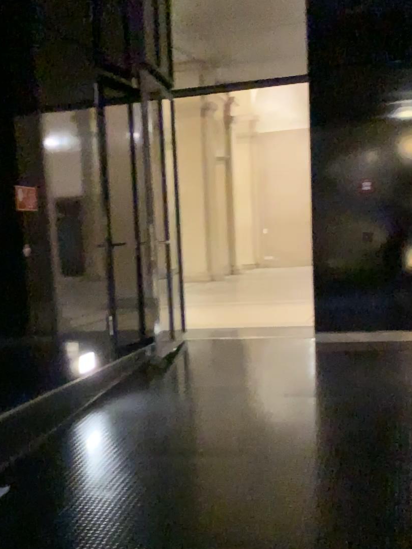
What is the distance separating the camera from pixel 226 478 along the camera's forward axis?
425cm

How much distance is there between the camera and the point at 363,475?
13.9 ft

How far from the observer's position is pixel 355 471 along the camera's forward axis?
4315 mm

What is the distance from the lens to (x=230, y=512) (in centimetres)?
378

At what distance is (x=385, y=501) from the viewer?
3892 millimetres
